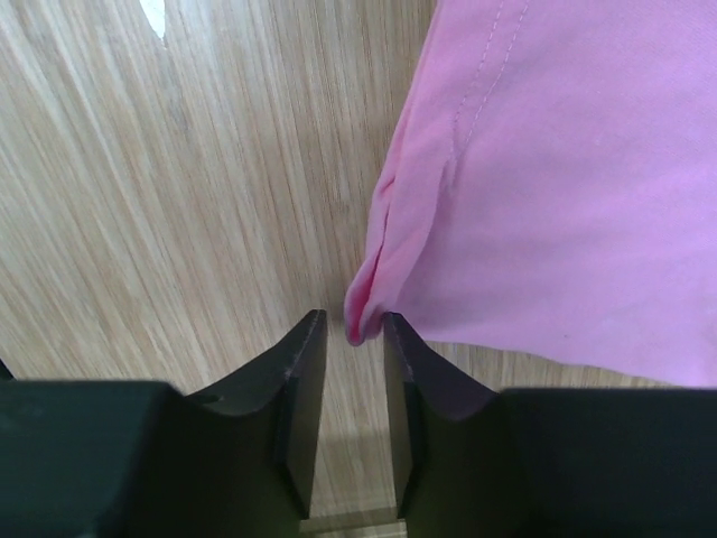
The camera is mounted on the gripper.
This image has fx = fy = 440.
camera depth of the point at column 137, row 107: 12 cm
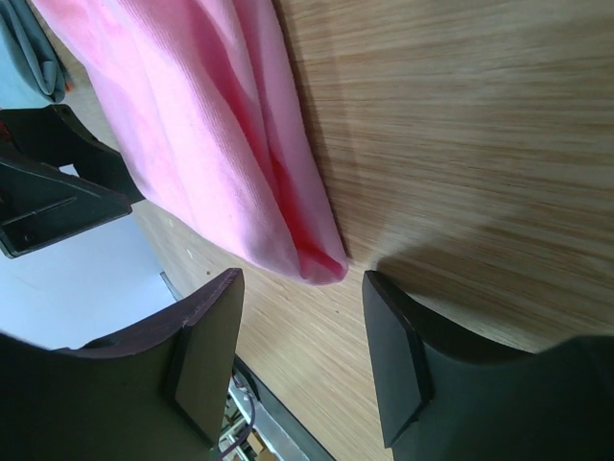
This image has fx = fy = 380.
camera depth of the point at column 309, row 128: 13 cm
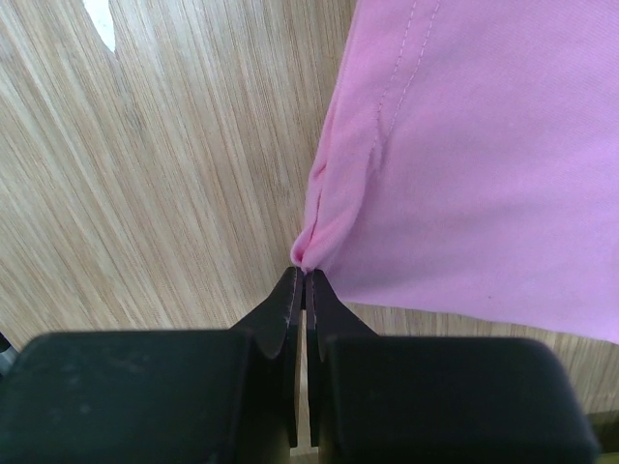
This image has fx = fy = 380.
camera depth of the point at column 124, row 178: 13 cm
